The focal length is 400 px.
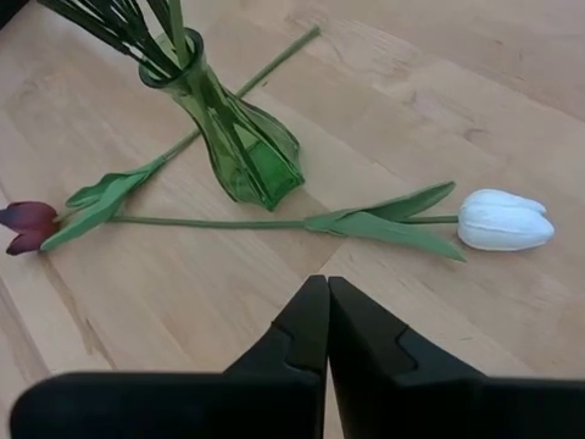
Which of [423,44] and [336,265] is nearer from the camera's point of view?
[336,265]

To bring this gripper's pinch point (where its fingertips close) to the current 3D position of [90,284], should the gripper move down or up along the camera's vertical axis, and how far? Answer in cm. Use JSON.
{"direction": "down", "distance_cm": 3.4}

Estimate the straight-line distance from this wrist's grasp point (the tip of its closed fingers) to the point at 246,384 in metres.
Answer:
0.077

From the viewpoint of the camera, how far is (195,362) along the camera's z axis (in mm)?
266

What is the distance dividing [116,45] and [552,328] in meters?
0.261

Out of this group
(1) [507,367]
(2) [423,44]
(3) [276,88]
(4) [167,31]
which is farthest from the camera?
(3) [276,88]

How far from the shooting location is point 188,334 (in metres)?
0.275

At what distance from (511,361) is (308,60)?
262mm

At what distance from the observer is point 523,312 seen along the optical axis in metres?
0.214

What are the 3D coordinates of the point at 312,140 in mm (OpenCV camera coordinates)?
(15, -60, 299)

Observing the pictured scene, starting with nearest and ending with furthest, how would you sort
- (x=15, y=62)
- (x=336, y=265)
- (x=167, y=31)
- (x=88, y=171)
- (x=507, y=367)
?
(x=167, y=31) < (x=507, y=367) < (x=336, y=265) < (x=88, y=171) < (x=15, y=62)

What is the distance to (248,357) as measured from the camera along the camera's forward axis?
62mm

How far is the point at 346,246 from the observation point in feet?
0.857

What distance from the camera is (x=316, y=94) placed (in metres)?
0.313

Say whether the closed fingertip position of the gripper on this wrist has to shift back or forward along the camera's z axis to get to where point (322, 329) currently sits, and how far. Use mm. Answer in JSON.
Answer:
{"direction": "back", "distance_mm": 37}

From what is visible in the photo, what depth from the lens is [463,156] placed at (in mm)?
257

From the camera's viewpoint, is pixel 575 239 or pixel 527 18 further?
pixel 527 18

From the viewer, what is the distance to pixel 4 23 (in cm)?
52.1

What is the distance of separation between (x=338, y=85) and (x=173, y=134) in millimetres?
150

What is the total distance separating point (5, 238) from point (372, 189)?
0.348 meters

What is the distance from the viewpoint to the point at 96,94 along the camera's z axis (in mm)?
405

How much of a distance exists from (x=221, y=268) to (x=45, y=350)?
164mm

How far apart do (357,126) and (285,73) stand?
86 mm

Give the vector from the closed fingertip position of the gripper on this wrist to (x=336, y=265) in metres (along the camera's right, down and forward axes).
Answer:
(0.019, 0.011, 0.149)

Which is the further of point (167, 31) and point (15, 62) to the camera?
point (15, 62)

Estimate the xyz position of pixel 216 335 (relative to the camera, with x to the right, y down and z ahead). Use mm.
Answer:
(-52, 80, 268)

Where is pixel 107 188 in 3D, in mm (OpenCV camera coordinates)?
(-160, -27, 339)
